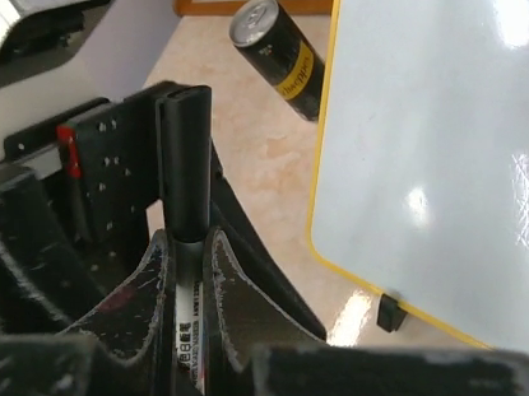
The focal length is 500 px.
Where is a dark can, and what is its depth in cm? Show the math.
Position in the image: (265, 35)
Edge pixels: (264, 77), (306, 40)
Size in the image = √((306 − 264)² + (77 − 40)²) = 56 px
Actual size ≈ 5.2 cm
Depth = focal length × actual size ÷ size in the image = 500 × 5.2 ÷ 56 = 46.4 cm
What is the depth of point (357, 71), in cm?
39.4
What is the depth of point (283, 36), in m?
0.452
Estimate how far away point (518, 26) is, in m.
0.294
